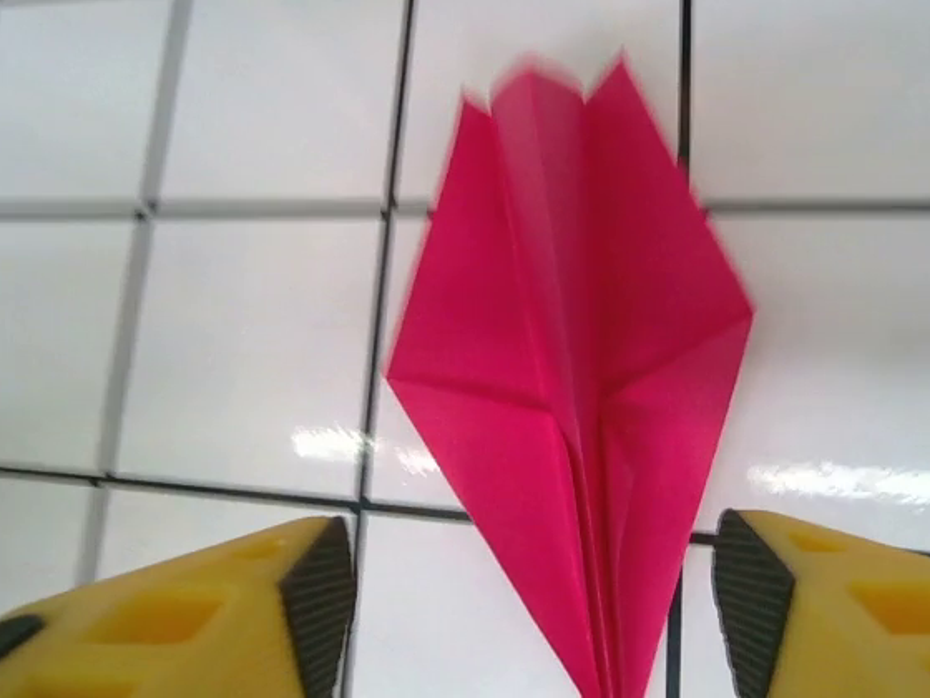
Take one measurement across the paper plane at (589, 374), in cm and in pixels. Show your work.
Physical span ~ 9.8 cm
Opposite edges: (403, 320), (727, 414)
Apparent span = sqrt((727 - 403)**2 + (414 - 320)**2) = 337 px
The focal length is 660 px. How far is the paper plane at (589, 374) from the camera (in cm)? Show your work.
Depth = focal length * physical span / apparent span = 660 * 9.8 / 337 = 19.2 cm
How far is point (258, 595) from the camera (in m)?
0.067
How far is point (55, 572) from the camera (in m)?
0.231
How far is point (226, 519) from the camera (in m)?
0.221
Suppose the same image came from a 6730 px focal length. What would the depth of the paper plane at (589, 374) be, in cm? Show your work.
Depth = focal length * physical span / apparent span = 6730 * 9.8 / 337 = 195.7 cm
